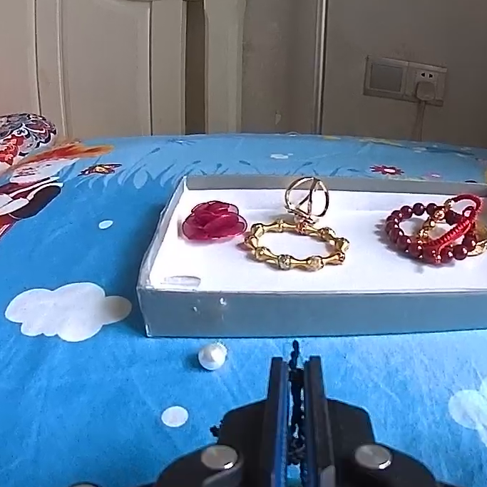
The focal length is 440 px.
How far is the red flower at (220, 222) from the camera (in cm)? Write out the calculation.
Actual span ≈ 4.9 cm
Edges: (182, 222), (246, 222)
Span in the image = 246 − 182 = 64 px
Distance = focal length × actual span / span in the image = 440 × 4.9 / 64 = 33.7 cm
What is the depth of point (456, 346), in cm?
24.3
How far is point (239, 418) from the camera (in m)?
0.09
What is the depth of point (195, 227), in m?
0.32
